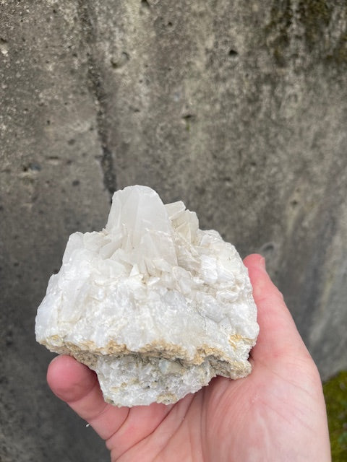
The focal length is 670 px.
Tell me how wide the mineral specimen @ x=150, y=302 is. 95 millimeters
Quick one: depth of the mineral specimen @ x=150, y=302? About 300 millimeters.
